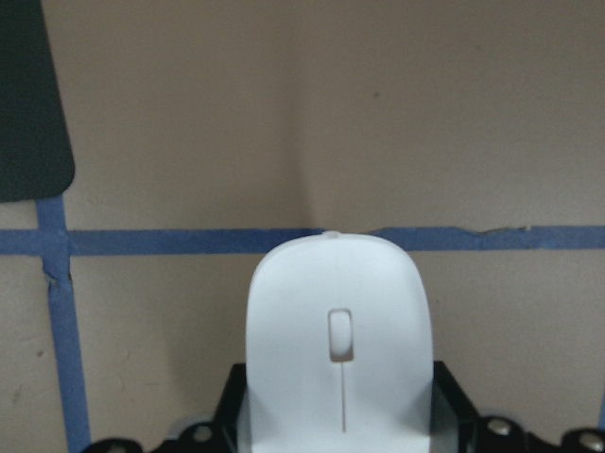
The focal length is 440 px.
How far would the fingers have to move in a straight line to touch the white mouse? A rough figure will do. 4 cm
